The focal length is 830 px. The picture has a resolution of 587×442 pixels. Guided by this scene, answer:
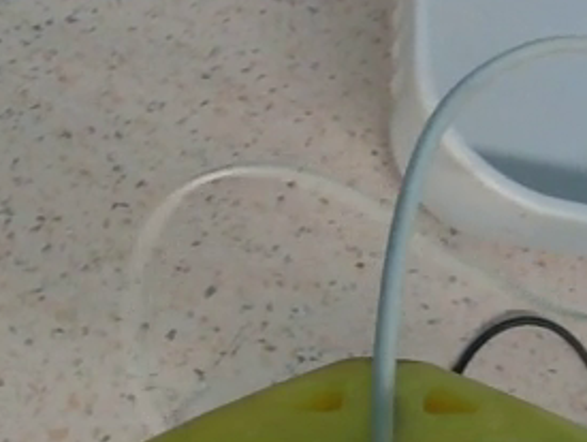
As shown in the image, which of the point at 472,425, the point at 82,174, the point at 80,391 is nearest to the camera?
the point at 472,425

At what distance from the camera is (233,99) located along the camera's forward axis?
311mm

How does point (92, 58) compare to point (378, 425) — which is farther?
point (92, 58)

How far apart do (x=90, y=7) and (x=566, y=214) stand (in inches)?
7.34

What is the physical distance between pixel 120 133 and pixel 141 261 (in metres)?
0.047

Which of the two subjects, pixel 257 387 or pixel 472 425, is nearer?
pixel 472 425

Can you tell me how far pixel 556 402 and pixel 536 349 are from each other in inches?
0.76

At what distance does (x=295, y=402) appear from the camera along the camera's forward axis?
0.268ft

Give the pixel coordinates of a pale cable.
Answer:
(404, 212)

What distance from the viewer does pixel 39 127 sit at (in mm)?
290

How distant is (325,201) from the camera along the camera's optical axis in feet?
1.004

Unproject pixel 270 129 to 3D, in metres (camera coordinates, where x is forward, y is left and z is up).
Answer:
(0.311, 0.008, 0.035)

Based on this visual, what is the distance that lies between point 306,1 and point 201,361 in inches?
5.89

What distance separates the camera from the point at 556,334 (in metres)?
0.307

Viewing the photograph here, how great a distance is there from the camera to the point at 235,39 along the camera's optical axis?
320 millimetres

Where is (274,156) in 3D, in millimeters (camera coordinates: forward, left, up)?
(307, 7, 24)

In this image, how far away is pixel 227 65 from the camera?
315mm

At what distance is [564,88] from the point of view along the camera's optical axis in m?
0.346
